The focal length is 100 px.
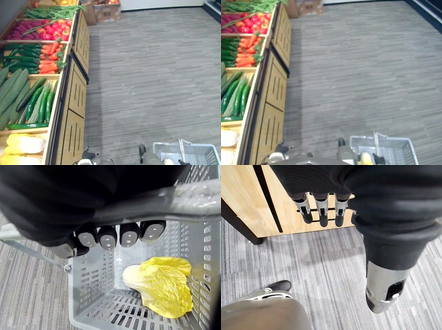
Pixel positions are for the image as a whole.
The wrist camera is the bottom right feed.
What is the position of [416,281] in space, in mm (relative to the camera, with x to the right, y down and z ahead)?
(621, 233, 793)

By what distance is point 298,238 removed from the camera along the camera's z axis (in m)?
0.66

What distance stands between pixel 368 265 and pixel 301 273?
0.57m

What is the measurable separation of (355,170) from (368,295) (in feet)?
0.30

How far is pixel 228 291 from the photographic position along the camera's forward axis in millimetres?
497

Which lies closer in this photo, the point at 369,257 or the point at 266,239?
the point at 369,257

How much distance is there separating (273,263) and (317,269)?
0.25 meters

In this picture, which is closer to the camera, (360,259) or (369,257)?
(369,257)

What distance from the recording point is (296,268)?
0.60m

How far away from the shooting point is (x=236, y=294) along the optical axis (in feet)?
1.66

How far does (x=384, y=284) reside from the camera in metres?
0.07

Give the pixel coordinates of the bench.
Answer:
[245,203]

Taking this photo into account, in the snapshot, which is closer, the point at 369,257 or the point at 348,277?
the point at 369,257

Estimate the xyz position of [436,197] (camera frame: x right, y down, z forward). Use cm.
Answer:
(4.4, -2.3, 4.5)

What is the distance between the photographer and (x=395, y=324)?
25.46 inches

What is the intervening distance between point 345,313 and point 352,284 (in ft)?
0.55

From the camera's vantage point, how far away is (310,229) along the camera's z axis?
2.037ft

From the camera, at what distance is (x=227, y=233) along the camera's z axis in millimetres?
575
